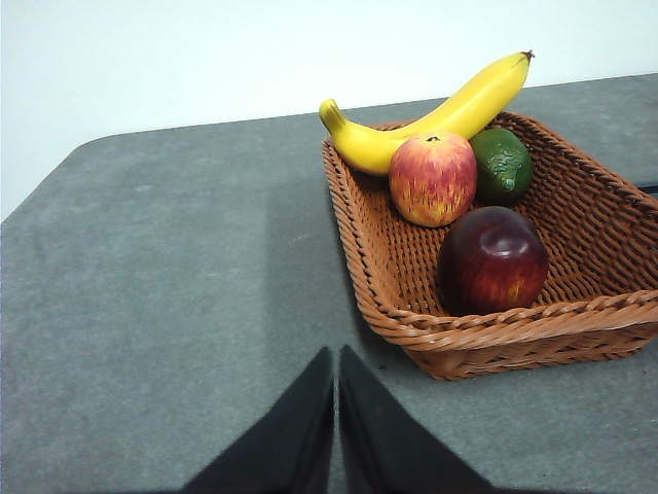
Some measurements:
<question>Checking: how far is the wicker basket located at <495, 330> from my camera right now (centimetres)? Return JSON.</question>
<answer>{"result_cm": 20.7}</answer>
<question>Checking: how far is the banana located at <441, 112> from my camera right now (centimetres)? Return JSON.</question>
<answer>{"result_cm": 40.6}</answer>
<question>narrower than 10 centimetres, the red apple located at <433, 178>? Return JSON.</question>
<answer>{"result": true}</answer>
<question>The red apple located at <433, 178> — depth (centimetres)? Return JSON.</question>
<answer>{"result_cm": 34.3}</answer>
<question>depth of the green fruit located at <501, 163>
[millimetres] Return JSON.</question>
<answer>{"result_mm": 371}</answer>
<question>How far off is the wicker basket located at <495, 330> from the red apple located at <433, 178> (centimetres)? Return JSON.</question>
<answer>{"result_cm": 16.2}</answer>
